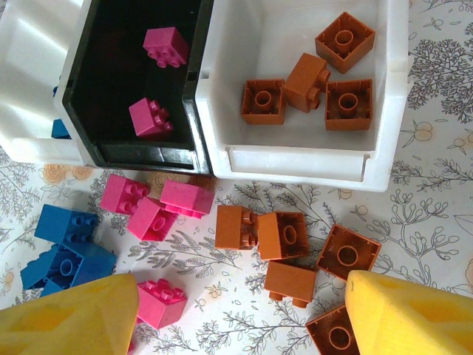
If an object at the centre and the brown lego @ (347, 40) were listed from left to right, would the brown lego @ (347, 40) be listed after or before the centre object?
a: before
b: after
=> b
In the camera's view, which way, right or left, should the brown lego @ (347, 40) be pushed to move it toward the gripper?
a: left
b: right
=> a
Someone directly behind the camera, looking where it looks, wants to face the pink brick @ (165, 44). Should they turn left or right?
a: right
b: left
=> b
